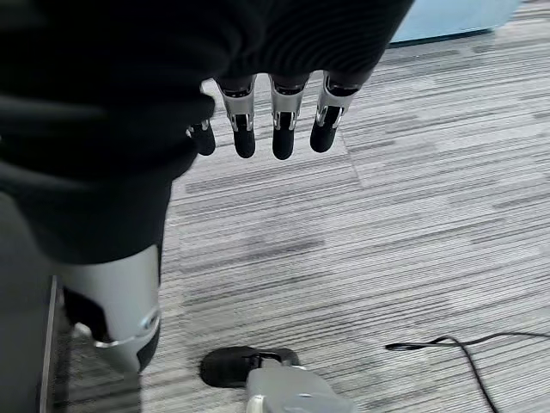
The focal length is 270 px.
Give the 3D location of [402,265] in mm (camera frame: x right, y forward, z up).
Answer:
(315, 613, -101)

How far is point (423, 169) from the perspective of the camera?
27.28 inches

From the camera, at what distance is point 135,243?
74mm

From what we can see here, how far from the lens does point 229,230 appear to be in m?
0.65

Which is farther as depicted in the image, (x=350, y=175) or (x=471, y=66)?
(x=471, y=66)

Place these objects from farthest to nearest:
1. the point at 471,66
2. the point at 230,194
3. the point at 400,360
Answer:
the point at 471,66
the point at 230,194
the point at 400,360

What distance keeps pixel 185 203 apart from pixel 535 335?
81.1 cm

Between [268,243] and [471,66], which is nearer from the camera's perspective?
[268,243]

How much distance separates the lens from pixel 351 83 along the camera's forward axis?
9.5 cm

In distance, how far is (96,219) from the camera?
63 millimetres

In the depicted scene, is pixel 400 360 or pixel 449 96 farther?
pixel 449 96

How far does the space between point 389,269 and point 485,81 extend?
64.6 cm

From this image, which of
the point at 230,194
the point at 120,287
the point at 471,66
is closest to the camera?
the point at 120,287

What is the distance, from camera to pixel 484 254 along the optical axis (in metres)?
0.62

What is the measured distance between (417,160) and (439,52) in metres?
0.40

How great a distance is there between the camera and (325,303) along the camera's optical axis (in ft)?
1.93

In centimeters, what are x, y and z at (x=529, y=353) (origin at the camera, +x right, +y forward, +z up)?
(54.0, 54.4, -26.8)

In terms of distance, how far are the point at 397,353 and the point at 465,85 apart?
0.75 meters

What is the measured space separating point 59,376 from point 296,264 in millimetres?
533

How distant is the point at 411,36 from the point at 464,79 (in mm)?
206

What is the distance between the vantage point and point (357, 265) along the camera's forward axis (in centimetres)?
61.5

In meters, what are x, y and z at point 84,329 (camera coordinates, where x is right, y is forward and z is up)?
(-0.058, 0.090, -0.036)

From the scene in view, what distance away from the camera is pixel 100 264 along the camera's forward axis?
0.07 meters
